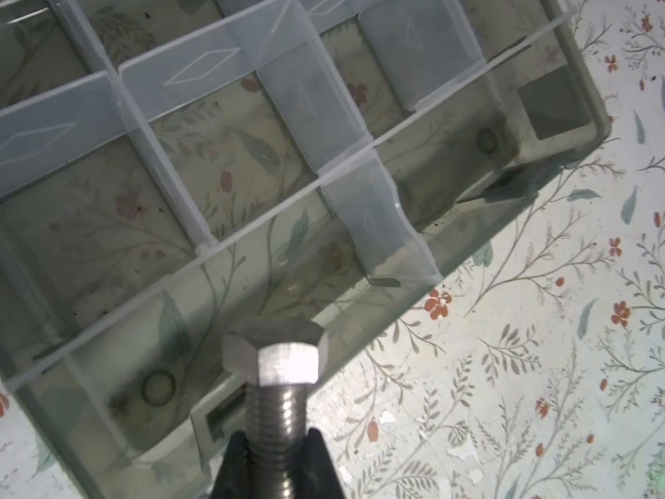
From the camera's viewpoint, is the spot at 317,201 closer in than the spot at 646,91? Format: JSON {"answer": true}
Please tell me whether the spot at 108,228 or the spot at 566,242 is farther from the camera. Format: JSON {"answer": "spot at 566,242"}
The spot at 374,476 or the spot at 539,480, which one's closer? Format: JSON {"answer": "spot at 374,476"}
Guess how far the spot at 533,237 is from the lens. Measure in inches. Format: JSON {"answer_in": 10.6}
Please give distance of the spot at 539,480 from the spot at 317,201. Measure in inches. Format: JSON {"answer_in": 8.9}
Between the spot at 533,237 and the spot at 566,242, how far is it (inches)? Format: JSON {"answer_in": 1.2}
